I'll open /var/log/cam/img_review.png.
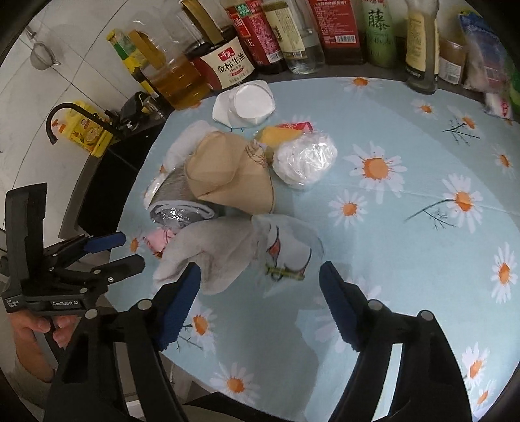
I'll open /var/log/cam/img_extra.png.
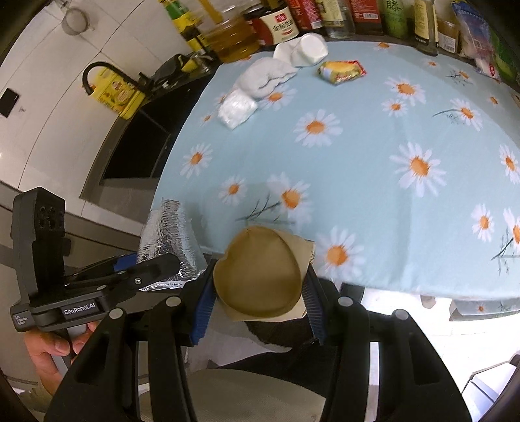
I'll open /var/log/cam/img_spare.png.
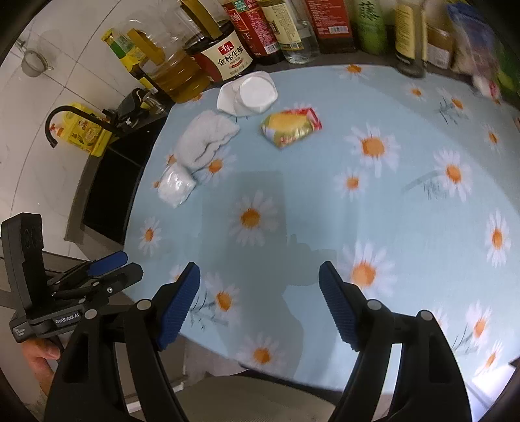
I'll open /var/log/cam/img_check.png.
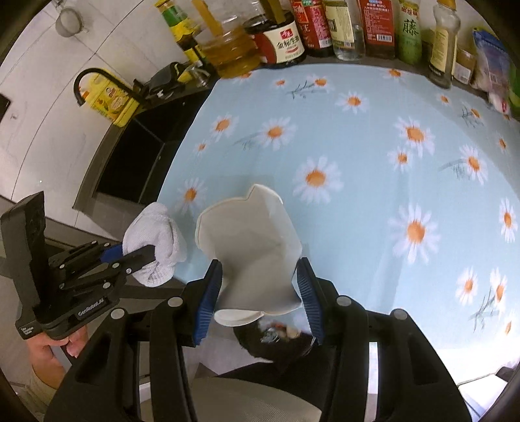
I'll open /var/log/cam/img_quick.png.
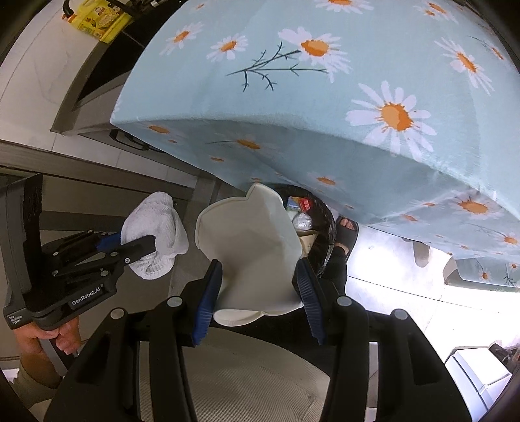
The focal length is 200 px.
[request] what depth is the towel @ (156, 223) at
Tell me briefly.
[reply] About 16.5 cm.
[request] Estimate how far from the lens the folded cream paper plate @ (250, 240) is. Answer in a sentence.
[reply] I'd estimate 12.2 cm.
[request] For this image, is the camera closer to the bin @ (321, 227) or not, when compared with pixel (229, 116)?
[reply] no
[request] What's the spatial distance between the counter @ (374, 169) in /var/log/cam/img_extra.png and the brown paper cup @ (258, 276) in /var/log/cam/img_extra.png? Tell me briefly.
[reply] Looks like 16.5 cm.
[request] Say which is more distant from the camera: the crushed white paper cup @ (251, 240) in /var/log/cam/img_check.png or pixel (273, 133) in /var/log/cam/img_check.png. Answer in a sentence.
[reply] I think pixel (273, 133) in /var/log/cam/img_check.png.
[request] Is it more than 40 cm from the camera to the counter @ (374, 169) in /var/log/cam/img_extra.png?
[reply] no
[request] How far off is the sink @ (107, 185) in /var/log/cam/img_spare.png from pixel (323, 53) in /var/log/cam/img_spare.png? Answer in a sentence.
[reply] It comes to 76.5 cm.
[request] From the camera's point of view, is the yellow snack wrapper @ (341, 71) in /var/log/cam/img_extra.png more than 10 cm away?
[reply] yes
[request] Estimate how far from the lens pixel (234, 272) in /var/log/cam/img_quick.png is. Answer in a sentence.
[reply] It's about 11.8 cm away.
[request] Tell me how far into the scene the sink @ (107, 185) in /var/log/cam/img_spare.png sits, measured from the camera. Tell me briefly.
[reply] Around 57.9 cm.
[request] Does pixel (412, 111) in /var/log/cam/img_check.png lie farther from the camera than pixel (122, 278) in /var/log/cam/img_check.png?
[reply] yes
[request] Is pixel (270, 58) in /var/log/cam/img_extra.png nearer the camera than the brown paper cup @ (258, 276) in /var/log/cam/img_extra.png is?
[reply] no
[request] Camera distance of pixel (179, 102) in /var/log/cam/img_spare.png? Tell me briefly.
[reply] About 37.0 cm.
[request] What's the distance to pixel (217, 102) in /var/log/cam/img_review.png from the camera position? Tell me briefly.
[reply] About 25.9 cm.
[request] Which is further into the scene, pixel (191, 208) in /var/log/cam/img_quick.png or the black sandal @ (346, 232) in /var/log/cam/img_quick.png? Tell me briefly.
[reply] Looks like pixel (191, 208) in /var/log/cam/img_quick.png.
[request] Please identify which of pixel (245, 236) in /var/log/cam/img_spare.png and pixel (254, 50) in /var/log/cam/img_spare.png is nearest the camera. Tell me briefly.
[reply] Looks like pixel (245, 236) in /var/log/cam/img_spare.png.
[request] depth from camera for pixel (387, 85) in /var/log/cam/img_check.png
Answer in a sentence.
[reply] Its depth is about 22.4 cm.
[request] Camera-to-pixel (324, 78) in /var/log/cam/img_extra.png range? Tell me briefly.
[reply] Maybe 24.3 cm.
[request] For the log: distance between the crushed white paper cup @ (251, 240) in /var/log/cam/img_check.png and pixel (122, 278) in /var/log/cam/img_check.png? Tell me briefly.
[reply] Around 11.9 cm, point to point.
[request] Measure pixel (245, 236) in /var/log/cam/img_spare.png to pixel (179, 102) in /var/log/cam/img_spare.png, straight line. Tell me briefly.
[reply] Around 35.4 cm, point to point.
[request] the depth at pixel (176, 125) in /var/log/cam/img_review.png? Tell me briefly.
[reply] Estimated at 34.8 cm.
